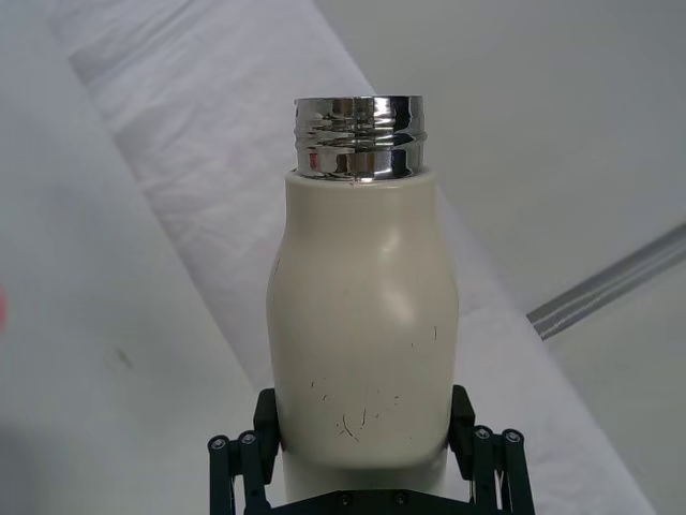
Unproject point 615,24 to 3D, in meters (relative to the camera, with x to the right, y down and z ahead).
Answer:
(0.448, -0.400, 0.697)

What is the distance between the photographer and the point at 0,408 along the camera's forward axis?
0.23 m

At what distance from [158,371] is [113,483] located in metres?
0.10

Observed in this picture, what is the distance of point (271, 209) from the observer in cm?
54.9

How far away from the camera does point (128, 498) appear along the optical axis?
0.876 ft

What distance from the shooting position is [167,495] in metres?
0.29

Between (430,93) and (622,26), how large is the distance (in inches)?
12.94

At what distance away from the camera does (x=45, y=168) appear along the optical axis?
1.249 feet

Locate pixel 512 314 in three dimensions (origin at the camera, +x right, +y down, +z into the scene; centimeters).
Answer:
(19.6, 6.0, 49.8)

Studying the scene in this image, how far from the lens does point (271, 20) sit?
554 mm

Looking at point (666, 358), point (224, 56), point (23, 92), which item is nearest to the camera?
point (23, 92)

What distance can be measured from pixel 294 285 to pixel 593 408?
0.74 meters

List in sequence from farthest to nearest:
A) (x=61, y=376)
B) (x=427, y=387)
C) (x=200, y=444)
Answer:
(x=200, y=444), (x=61, y=376), (x=427, y=387)

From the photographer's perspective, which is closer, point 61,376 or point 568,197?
point 61,376

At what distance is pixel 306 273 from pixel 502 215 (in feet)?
2.19

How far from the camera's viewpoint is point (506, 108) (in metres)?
0.71

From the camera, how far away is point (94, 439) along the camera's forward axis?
10.67 inches

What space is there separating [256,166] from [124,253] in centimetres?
21.0

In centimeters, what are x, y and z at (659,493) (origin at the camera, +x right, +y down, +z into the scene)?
(51.2, 37.5, 68.6)

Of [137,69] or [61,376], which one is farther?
[137,69]

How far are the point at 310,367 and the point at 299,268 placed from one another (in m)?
0.03

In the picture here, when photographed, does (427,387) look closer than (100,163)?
Yes

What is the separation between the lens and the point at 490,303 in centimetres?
49.9
